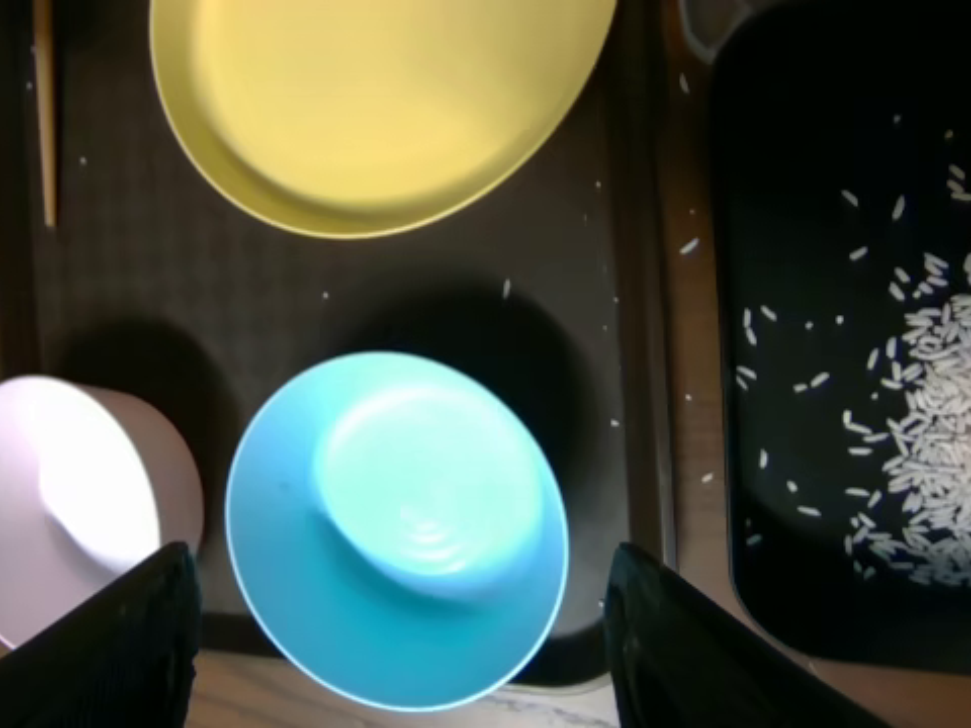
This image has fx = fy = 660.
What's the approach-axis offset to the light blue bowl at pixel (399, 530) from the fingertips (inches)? Approximately 5.5in.
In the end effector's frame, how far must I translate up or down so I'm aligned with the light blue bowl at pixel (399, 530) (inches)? It's 3.9in down in the gripper's frame.
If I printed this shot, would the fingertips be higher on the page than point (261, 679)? Yep.
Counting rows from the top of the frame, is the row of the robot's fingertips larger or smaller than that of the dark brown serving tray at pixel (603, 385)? The row number is larger for the robot's fingertips.
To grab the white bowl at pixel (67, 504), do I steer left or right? My answer: left.
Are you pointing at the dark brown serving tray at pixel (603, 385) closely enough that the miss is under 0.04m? Nope.
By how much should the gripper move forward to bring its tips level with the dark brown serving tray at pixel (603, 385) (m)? 0.139m in the pointing direction.
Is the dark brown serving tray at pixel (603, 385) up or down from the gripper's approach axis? It's down.
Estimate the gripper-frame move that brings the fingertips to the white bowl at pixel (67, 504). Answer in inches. It's 6.3in left, 4.9in down and 7.4in forward in the gripper's frame.
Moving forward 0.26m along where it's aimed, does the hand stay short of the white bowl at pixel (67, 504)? Nope.
